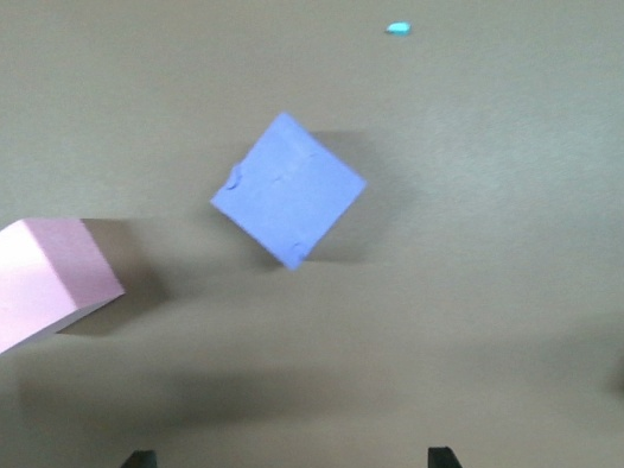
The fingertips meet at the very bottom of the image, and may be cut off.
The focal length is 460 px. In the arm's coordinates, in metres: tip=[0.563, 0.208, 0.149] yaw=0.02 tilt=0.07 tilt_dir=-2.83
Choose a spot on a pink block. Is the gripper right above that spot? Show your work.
Pink block: at (40, 273)
Where the gripper would land: (321, 342)
Offset right in the image ≈ -0.156 m
Offset up in the image ≈ 0.055 m
Image right, in the arm's axes = (cos(yaw), sin(yaw)) = (cos(0.02), sin(0.02)) = (1.000, 0.020)
Image up, in the arm's axes = (-sin(yaw), cos(yaw)) = (-0.020, 1.000)
Move = offset right × image right + offset up × image up = -0.156 × (1.000, 0.020) + 0.055 × (-0.020, 1.000) = (-0.157, 0.052) m
Goal = tip + move = (0.563, 0.208) + (-0.157, 0.052) = (0.406, 0.260) m
Distance to move = √((-0.157)² + 0.052²) = 0.165 m
Lined up (within 0.02 m)? 0.165 ≥ 0.02, so no
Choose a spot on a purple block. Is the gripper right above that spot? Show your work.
Purple block: at (291, 189)
Where the gripper would land: (321, 342)
Offset right in the image ≈ -0.011 m
Offset up in the image ≈ 0.100 m
Image right, in the arm's axes = (cos(yaw), sin(yaw)) = (cos(0.02), sin(0.02)) = (1.000, 0.020)
Image up, in the arm's axes = (-sin(yaw), cos(yaw)) = (-0.020, 1.000)
Move = offset right × image right + offset up × image up = -0.011 × (1.000, 0.020) + 0.100 × (-0.020, 1.000) = (-0.013, 0.100) m
Goal = tip + move = (0.563, 0.208) + (-0.013, 0.100) = (0.550, 0.308) m
Distance to move = √((-0.013)² + 0.100²) = 0.101 m
Lined up (within 0.02 m)? 0.101 ≥ 0.02, so no
